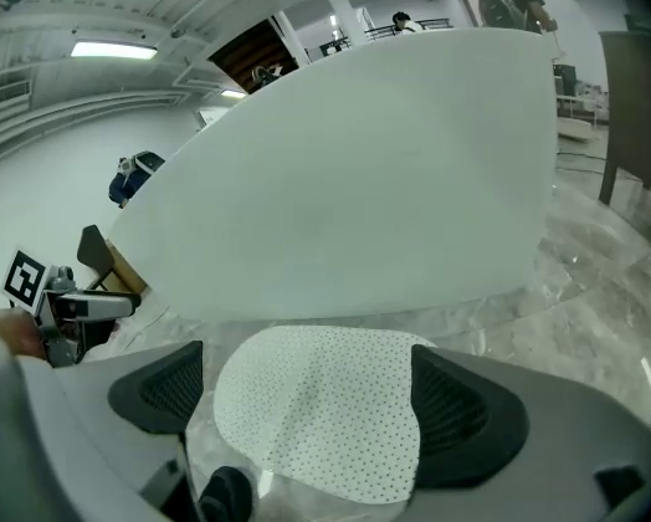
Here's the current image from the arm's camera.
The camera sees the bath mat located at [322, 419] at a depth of 14 in.
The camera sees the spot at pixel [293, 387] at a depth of 17 in.
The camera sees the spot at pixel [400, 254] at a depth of 15 in.
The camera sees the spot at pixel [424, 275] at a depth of 17 in.
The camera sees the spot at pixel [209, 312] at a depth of 27 in.
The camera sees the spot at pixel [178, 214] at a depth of 15 in.
